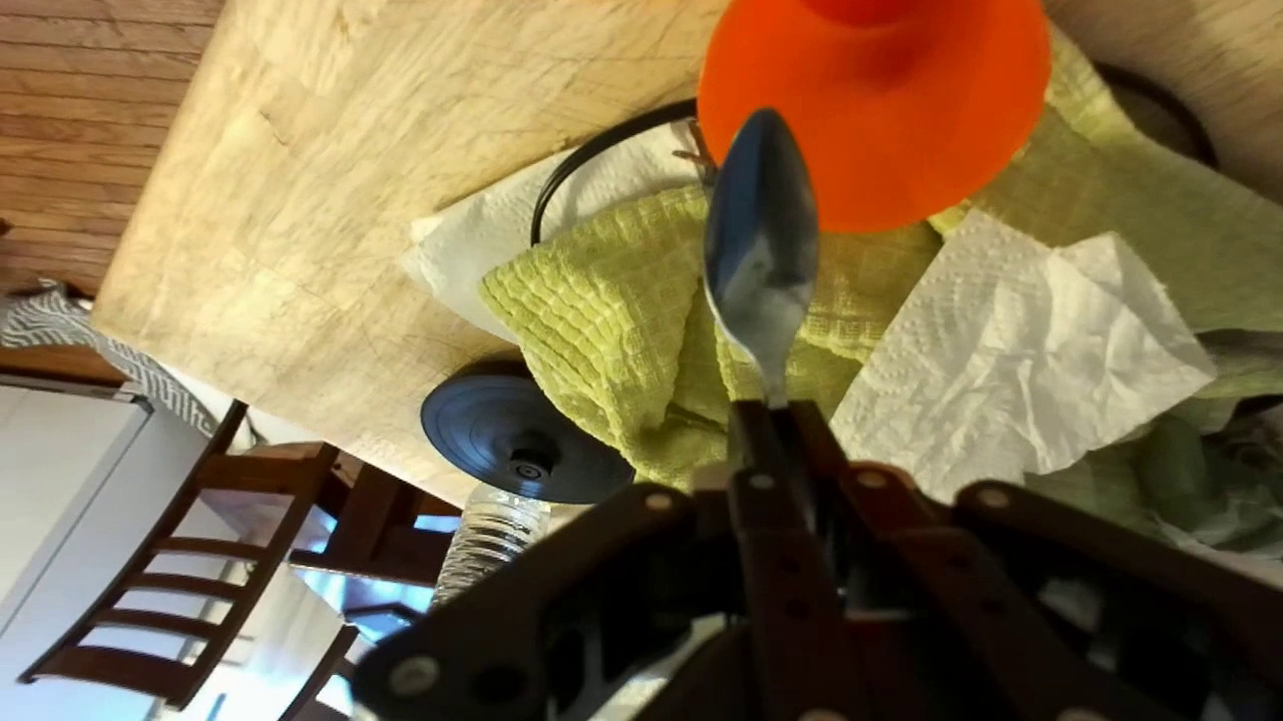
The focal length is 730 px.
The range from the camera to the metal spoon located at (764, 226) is 150 mm.
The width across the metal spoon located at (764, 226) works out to 24 mm.
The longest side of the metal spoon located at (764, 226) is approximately 59 mm.
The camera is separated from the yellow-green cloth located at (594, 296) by 300 mm.
